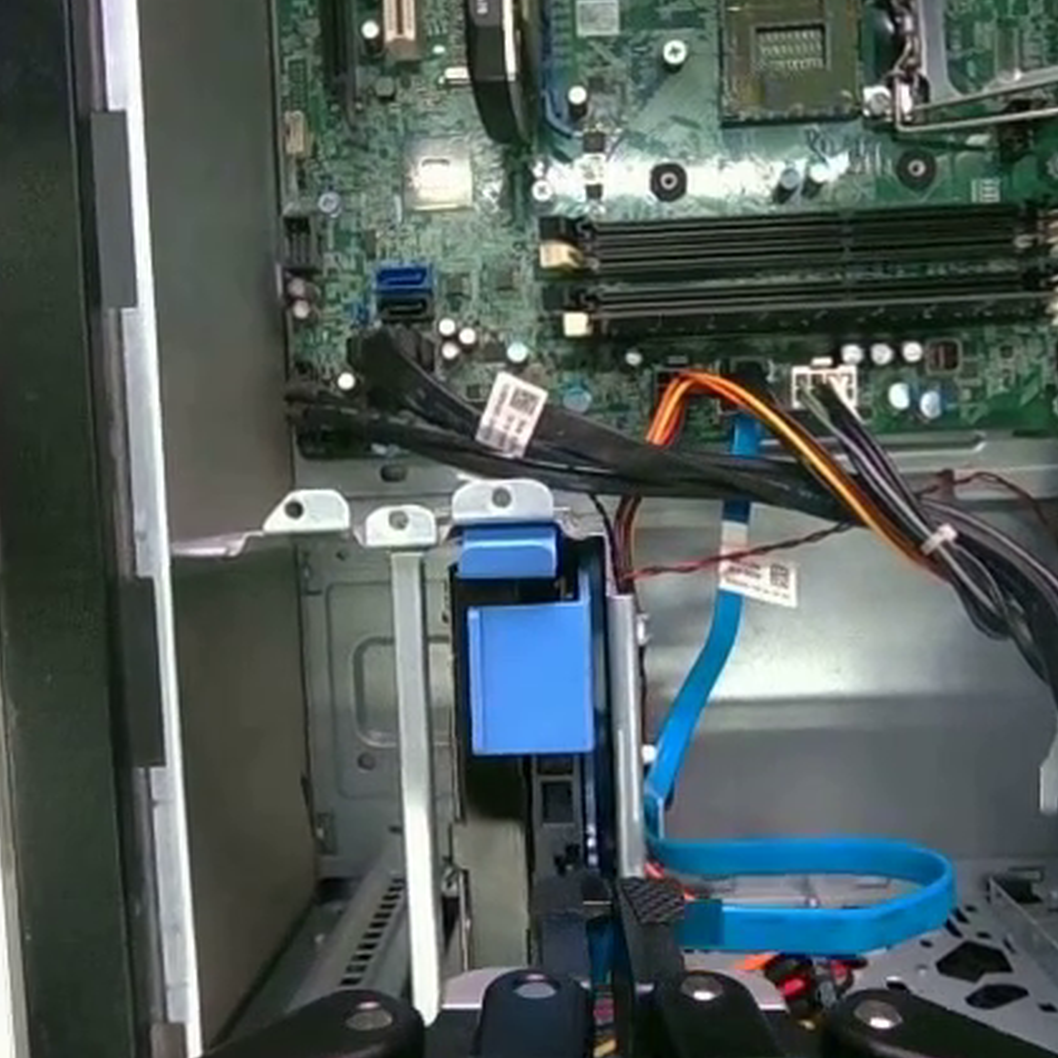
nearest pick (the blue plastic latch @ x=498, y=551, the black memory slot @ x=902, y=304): The blue plastic latch.
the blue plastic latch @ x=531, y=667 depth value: 17.4 cm.
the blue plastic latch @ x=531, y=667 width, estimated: 2.1 cm.
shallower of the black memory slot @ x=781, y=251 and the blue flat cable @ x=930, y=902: The blue flat cable.
